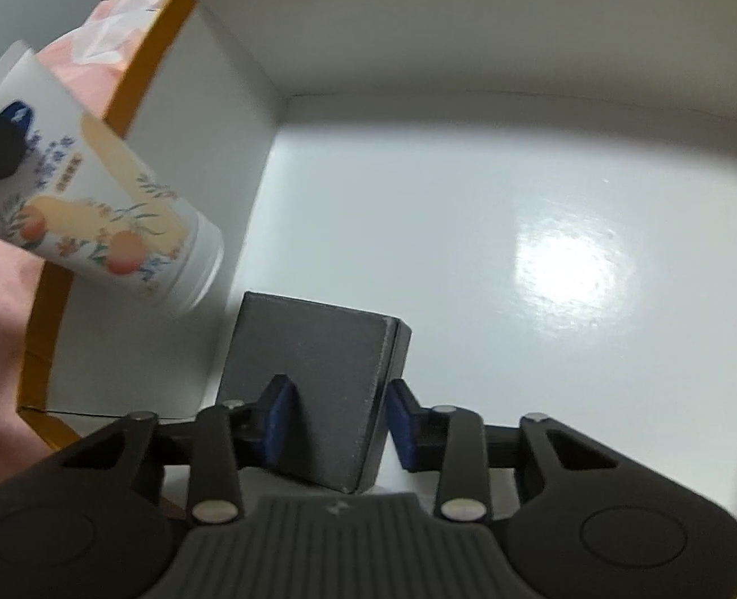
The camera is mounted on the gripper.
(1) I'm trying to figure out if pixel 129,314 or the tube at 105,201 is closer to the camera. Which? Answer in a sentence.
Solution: When pixel 129,314 and the tube at 105,201 are compared by distance to the camera, the closer is the tube at 105,201.
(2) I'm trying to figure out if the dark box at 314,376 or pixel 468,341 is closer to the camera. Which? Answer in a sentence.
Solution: When the dark box at 314,376 and pixel 468,341 are compared by distance to the camera, the closer is the dark box at 314,376.
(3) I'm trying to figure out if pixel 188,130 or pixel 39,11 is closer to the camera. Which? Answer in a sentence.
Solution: When pixel 188,130 and pixel 39,11 are compared by distance to the camera, the closer is pixel 188,130.
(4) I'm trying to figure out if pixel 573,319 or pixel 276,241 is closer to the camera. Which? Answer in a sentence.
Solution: When pixel 573,319 and pixel 276,241 are compared by distance to the camera, the closer is pixel 573,319.
